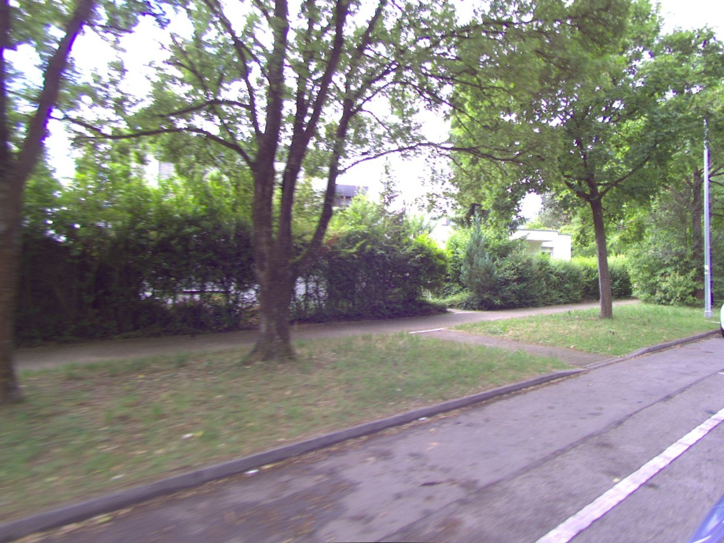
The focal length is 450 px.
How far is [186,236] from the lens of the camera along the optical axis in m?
9.97

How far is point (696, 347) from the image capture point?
28.6ft

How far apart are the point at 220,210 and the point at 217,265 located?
1.21 metres

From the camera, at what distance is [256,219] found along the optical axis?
6.46 metres

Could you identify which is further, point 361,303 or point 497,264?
point 497,264

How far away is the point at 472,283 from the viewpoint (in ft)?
54.0

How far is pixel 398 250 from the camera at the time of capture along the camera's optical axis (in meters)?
14.0

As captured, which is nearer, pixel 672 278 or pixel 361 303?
pixel 361 303

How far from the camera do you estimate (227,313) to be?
1065cm

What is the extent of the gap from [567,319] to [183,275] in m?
9.40

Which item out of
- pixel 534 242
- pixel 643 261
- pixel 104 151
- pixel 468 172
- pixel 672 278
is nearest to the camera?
pixel 104 151

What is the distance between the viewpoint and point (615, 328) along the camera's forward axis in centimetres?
975

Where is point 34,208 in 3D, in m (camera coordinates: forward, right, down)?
(8.53, -6.01, -1.12)

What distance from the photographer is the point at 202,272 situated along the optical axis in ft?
32.9

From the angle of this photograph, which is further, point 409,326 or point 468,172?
point 409,326

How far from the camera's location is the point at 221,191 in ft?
35.5

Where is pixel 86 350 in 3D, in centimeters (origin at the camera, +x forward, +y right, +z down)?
(779, -463, 129)

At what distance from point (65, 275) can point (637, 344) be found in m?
11.8

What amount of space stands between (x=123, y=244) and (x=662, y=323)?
12.3 m

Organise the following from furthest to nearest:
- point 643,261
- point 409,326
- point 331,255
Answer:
point 643,261, point 331,255, point 409,326

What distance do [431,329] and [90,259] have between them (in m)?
7.81

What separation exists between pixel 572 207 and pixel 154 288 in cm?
1102

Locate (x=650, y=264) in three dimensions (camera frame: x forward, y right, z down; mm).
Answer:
(17460, 11542, -293)
